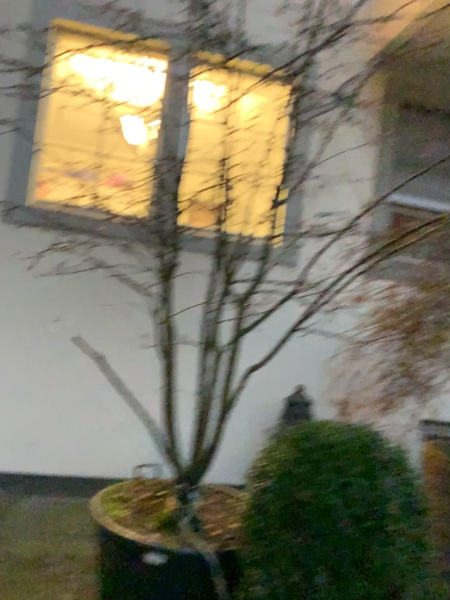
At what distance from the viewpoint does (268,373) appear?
3.84 meters

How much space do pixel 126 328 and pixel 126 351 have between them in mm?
166

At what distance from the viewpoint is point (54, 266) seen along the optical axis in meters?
3.72

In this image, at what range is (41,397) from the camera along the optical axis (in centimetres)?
374

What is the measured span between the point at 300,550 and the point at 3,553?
179 centimetres

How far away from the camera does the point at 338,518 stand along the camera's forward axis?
159cm

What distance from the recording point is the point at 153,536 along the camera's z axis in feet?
6.80

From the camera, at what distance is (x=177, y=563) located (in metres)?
1.97

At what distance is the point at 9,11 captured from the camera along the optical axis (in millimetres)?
3769

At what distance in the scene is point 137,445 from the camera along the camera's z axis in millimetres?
3889

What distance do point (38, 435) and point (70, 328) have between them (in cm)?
73

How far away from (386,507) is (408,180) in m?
2.88

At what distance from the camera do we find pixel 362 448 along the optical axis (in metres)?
1.71

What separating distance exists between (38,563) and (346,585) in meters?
1.68

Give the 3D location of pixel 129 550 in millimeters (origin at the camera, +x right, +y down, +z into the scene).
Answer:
(-354, 928, 2101)

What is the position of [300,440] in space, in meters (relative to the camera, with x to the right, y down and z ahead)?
(0.23, 0.43, 1.72)

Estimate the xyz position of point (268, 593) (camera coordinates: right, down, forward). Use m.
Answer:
(0.13, 0.85, 1.65)
